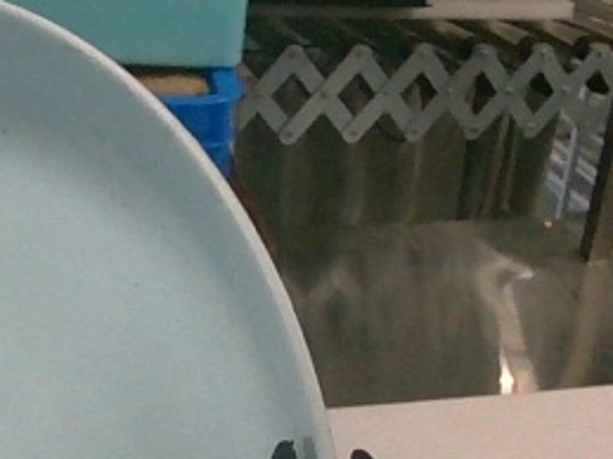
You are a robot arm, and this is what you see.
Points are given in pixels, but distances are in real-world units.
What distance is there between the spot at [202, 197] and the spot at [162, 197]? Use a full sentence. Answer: Taking depth into account, the spot at [202, 197] and the spot at [162, 197] are 0.6 inches apart.
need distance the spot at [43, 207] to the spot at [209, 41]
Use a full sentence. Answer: The spot at [209, 41] lies at a distance from the spot at [43, 207] of about 20.4 inches.
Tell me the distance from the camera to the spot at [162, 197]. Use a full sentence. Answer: In this image, the depth of the spot at [162, 197] is roughly 4.7 inches.
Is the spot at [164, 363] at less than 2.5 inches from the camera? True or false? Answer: False
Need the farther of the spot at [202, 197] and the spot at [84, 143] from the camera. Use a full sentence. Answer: Of the spot at [202, 197] and the spot at [84, 143], the camera is farther from the spot at [84, 143].
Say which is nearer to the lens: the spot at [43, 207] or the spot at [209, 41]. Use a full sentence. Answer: Looking at the spot at [43, 207] and the spot at [209, 41], what sits nearer the lens is the spot at [43, 207].
